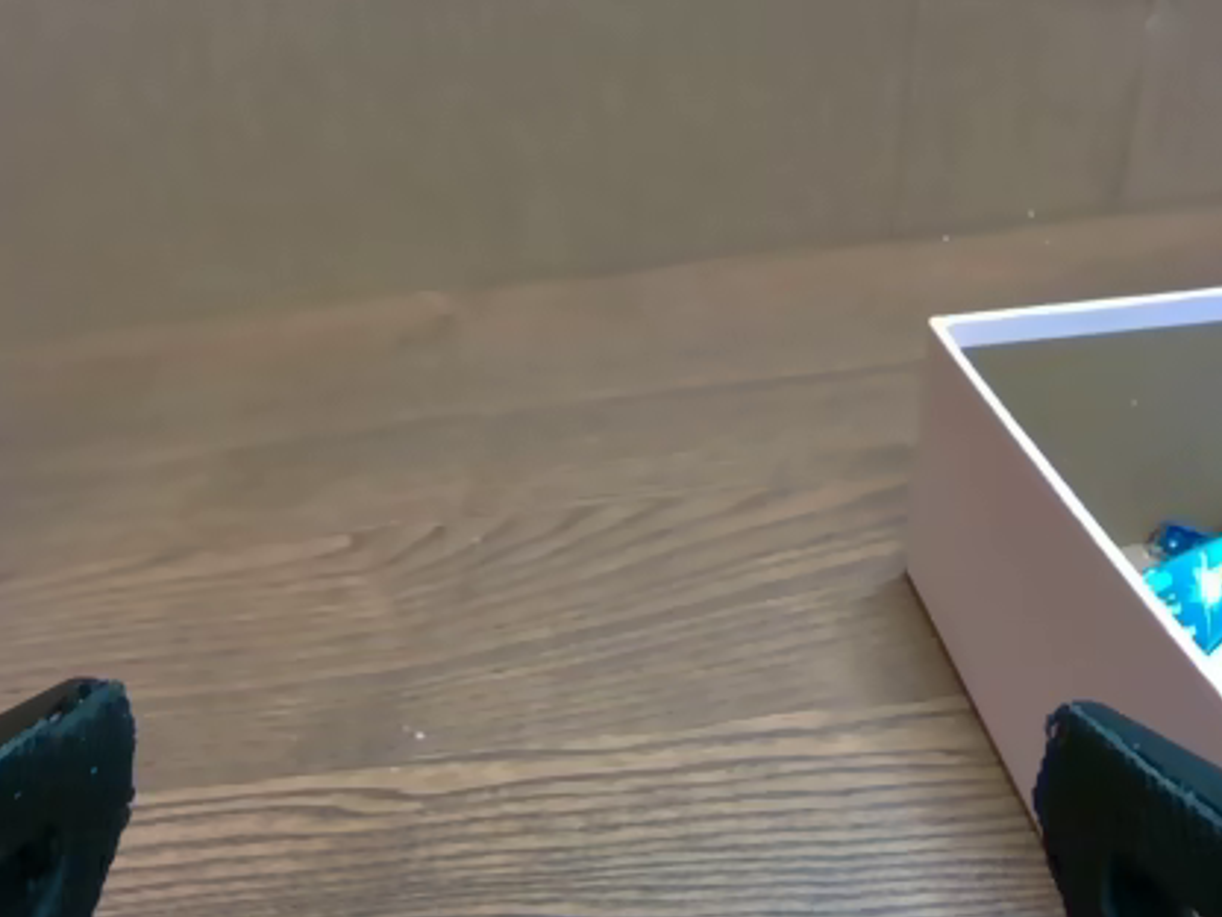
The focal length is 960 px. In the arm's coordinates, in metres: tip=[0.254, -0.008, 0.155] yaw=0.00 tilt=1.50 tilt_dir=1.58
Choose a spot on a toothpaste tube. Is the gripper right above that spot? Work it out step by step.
Toothpaste tube: pixel (1208, 583)
Where the gripper would land: below the picture
Gap right in the picture ≈ 0.167 m
Gap up in the picture ≈ 0.140 m
Picture right, in the arm's axes = (cos(yaw), sin(yaw)) = (cos(0.00), sin(0.00)) = (1.000, 0.000)
Picture up, in the arm's axes = (-sin(yaw), cos(yaw)) = (0.000, 1.000)
Move = gap right × picture right + gap up × picture up = 0.167 × (1.000, 0.000) + 0.140 × (0.000, 1.000) = (0.167, 0.140) m
New position = tip + move = (0.254, -0.008) + (0.167, 0.140) = (0.421, 0.132) m
Distance to move = √(0.167² + 0.140²) = 0.218 m
Lined up (within 0.02 m)? 0.218 ≥ 0.02, so no
